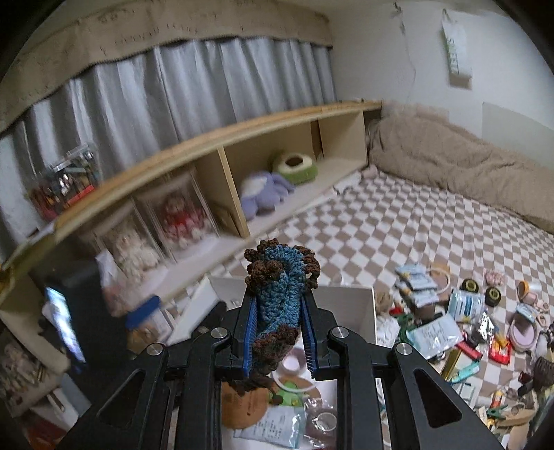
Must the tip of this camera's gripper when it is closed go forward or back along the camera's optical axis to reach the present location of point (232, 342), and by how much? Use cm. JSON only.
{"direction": "back", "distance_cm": 5.4}

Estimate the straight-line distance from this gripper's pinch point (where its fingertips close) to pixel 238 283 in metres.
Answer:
0.213

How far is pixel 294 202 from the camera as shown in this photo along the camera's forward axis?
2.260ft

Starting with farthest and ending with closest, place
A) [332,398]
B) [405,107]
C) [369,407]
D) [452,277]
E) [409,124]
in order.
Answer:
[405,107], [409,124], [452,277], [332,398], [369,407]

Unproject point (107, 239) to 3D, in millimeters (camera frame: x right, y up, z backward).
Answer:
(-403, -3, -382)

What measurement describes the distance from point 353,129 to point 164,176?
0.803 metres

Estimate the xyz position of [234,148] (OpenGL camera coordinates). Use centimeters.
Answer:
(-16.0, 32.7, -71.8)

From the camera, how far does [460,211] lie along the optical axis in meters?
0.531

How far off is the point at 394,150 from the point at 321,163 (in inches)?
14.16

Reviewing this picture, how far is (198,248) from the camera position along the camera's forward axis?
555mm

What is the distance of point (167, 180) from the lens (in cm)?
43.8

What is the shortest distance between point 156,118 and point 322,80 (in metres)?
0.925

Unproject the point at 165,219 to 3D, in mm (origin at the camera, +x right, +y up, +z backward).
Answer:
(-316, 53, -534)

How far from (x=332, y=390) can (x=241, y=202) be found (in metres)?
0.540

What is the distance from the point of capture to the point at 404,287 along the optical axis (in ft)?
1.227

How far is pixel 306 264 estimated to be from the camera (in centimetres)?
11.6

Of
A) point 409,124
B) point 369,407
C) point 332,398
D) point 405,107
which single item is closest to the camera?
point 369,407

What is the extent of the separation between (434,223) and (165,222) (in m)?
0.779

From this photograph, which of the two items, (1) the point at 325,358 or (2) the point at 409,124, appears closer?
(1) the point at 325,358

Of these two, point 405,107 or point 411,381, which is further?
point 405,107

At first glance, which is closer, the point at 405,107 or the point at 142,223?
the point at 142,223

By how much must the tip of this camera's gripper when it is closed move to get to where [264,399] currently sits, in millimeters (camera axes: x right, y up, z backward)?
(-22, -194, -112)

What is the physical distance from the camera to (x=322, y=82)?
96.3 centimetres

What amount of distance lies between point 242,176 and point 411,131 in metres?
0.735

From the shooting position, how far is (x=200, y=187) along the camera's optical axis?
56.1cm

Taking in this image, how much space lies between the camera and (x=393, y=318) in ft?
1.015

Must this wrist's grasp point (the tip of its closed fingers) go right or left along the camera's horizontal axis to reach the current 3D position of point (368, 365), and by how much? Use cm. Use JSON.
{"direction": "right", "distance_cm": 2.9}
